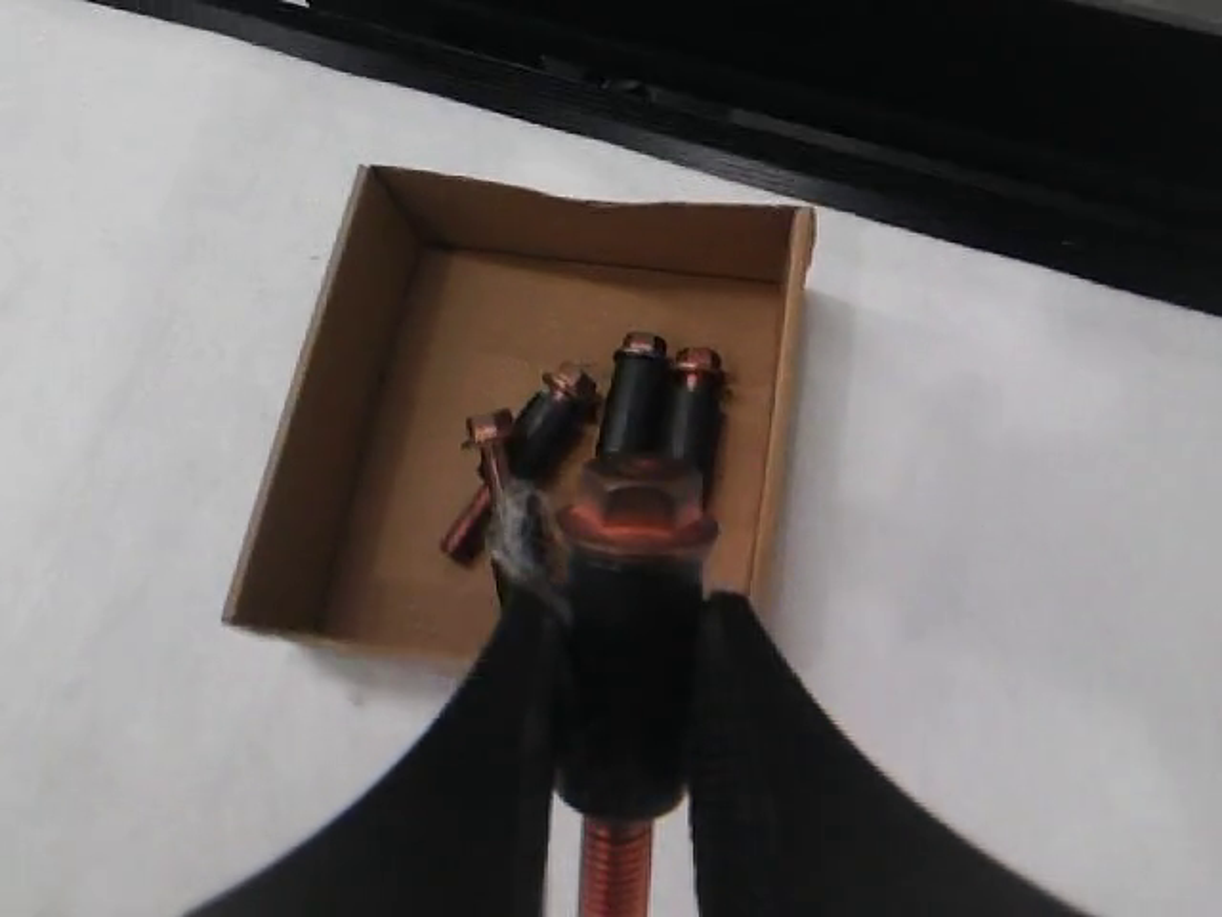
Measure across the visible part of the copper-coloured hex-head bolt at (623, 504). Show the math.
Actual span ≈ 1.5 cm
Opposite edges: (576, 502), (702, 509)
Span in pixels = √((702 - 576)² + (509 - 502)²) = 126 px
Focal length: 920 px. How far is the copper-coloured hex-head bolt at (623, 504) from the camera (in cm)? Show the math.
Depth = focal length × actual span / span in pixels = 920 × 1.5 / 126 = 11.0 cm
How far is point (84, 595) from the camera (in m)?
0.324
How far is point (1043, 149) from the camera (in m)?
0.316
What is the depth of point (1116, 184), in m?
0.316
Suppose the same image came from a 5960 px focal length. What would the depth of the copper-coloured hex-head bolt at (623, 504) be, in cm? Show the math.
Depth = focal length × actual span / span in pixels = 5960 × 1.5 / 126 = 71.0 cm
